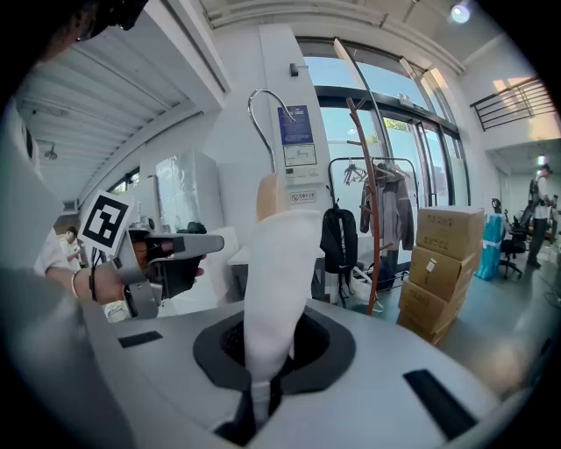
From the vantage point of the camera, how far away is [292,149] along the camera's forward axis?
3.778 feet

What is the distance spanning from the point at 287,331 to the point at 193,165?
45.00 inches

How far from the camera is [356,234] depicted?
3.426 feet

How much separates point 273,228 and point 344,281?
1.434 metres

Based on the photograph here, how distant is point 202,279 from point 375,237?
1.126 m

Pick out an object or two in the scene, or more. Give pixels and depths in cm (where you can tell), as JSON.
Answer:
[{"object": "wooden hanger", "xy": [269, 195]}, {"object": "orange coat rack", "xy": [375, 218], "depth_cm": 65.0}, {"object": "black backpack", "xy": [337, 242], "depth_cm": 105.5}]

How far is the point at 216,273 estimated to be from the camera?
88.5 centimetres

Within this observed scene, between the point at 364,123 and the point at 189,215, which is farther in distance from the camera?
the point at 364,123

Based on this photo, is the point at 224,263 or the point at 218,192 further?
the point at 218,192

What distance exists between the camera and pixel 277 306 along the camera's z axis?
6.7cm

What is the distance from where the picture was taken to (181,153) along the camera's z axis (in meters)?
0.825

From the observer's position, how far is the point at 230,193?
124.4 centimetres

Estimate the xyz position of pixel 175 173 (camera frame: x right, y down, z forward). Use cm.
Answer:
(-83.4, -43.2, 85.3)

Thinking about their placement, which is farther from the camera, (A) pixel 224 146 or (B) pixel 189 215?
(A) pixel 224 146

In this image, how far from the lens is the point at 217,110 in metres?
1.136

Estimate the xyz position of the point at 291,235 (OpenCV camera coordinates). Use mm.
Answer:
(6, 4, 68)

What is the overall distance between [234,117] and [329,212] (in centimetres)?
140.3

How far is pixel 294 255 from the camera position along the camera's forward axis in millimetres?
68
